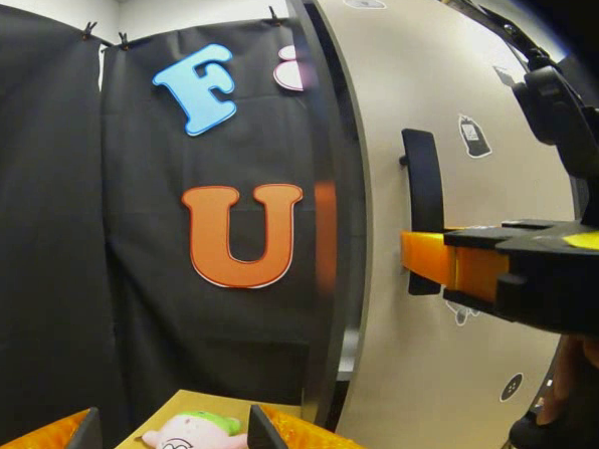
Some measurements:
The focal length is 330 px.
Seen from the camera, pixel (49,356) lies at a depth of 536 mm.
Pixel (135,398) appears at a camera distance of 796 mm.
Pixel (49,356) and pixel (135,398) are 396 mm apart.
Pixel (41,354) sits 516 mm from the camera.
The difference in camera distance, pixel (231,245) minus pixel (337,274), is 507 mm.
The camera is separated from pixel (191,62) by 833 mm.
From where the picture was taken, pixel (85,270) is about 683 mm away.
